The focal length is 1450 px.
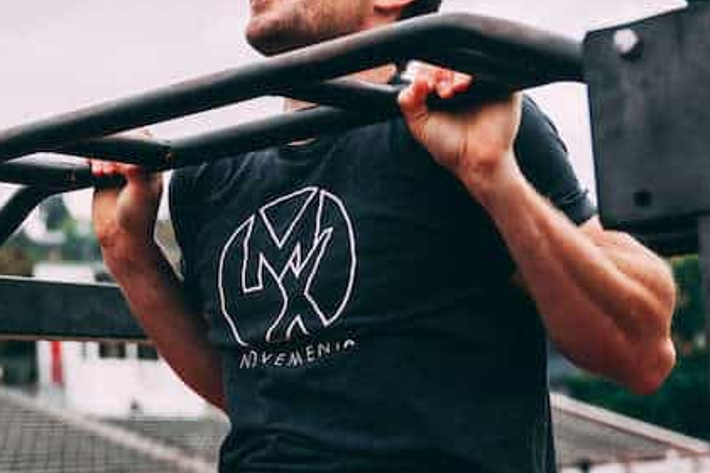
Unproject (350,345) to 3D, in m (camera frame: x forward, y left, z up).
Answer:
(1.51, 0.00, -0.11)

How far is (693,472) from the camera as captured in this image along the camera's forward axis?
96.9 ft

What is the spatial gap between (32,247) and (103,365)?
139ft

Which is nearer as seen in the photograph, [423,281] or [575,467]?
[423,281]

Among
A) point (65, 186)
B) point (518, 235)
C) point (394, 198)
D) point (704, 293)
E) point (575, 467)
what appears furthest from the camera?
point (575, 467)

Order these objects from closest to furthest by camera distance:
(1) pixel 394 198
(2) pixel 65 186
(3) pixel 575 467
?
(1) pixel 394 198 < (2) pixel 65 186 < (3) pixel 575 467

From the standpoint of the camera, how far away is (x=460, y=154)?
1.27m

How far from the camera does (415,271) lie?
1.51 m

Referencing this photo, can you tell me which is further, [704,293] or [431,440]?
[431,440]

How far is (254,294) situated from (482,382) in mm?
293

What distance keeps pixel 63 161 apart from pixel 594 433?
35551 mm

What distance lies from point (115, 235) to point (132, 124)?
465 mm

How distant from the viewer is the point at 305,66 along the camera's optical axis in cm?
123

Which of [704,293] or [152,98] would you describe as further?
[152,98]

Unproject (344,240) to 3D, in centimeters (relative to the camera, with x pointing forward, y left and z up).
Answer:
(155, 1, 0)

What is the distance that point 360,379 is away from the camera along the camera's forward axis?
149 cm

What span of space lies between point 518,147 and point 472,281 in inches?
6.0

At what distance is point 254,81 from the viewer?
127cm

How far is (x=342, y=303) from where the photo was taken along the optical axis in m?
1.52

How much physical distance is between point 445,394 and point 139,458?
24.8 metres

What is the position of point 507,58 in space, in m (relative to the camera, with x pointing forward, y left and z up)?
(1.18, -0.12, 0.14)

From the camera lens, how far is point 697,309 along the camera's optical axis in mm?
46462

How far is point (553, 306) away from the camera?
52.6 inches
